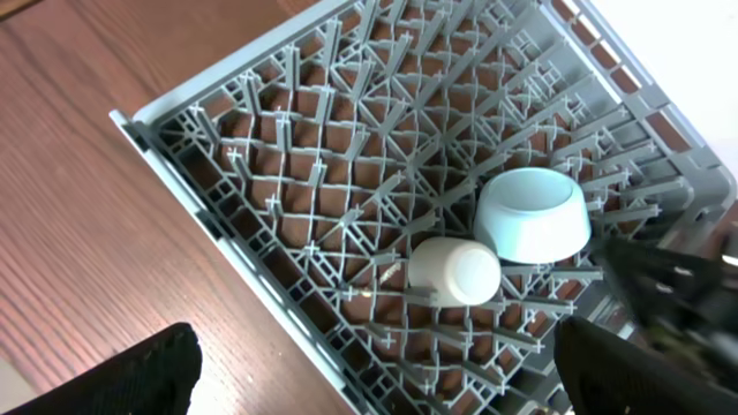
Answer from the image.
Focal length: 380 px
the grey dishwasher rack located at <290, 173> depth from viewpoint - 42.5cm
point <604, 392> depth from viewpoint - 7.2cm
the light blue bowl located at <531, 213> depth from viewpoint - 34.9cm
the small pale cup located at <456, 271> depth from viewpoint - 33.8cm
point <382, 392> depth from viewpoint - 40.1cm
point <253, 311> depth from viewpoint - 39.7cm
